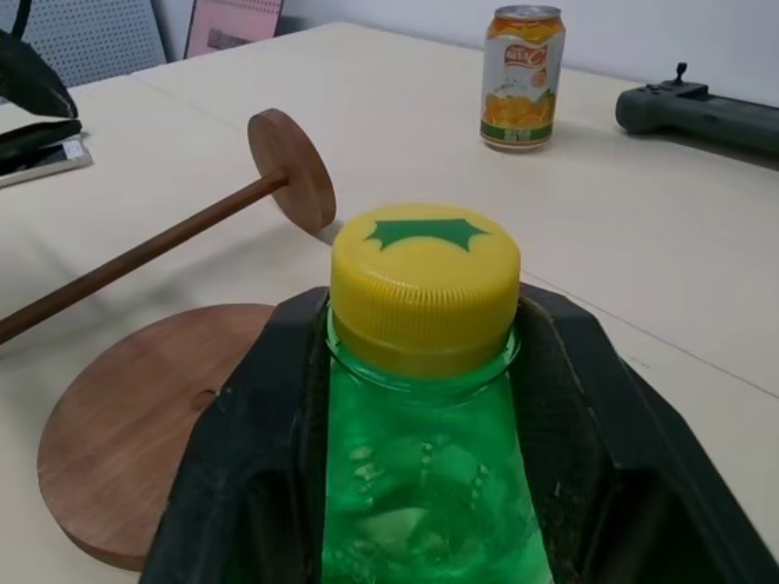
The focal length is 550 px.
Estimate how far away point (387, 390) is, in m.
0.08
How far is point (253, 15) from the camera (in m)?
1.11
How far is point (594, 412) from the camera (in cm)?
6.1
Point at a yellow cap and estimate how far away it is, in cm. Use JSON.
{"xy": [424, 283], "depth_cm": 7.1}
